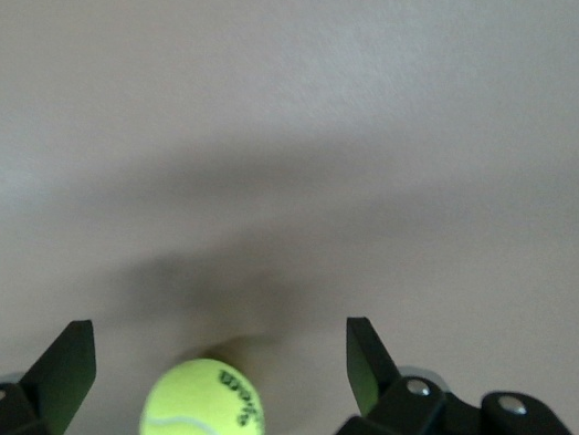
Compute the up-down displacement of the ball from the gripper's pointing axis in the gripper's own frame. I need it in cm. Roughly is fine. Down by 7 cm.
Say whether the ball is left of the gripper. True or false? True.
